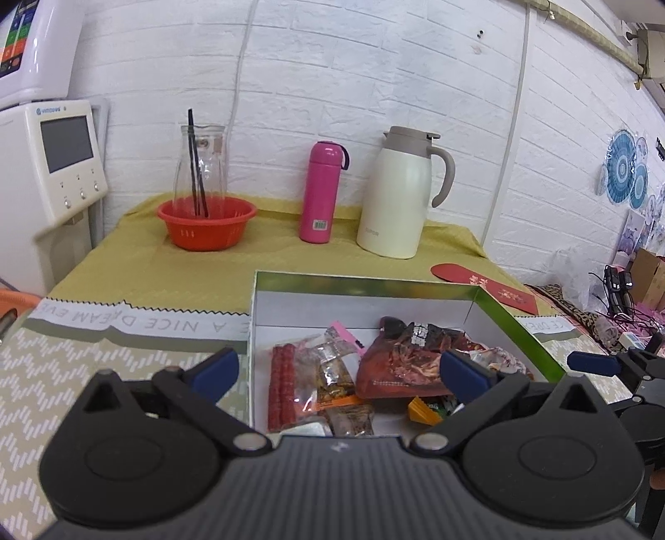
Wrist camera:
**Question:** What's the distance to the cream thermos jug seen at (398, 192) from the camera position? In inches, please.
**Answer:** 22.6 in

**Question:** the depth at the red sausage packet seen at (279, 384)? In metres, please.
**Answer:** 0.223 m

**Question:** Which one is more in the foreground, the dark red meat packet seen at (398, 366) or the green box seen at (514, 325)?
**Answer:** The dark red meat packet

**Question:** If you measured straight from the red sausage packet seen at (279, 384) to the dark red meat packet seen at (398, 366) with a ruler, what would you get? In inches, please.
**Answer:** 4.0 in

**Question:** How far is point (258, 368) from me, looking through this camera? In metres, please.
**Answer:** 0.275 m

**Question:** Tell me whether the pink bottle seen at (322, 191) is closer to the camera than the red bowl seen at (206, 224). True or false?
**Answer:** False

